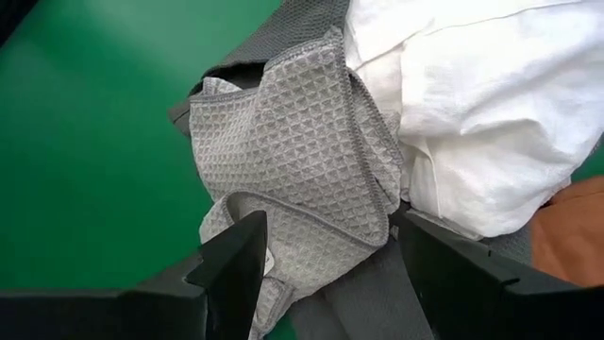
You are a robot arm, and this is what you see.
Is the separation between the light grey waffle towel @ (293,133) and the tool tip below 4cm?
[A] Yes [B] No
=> [B]
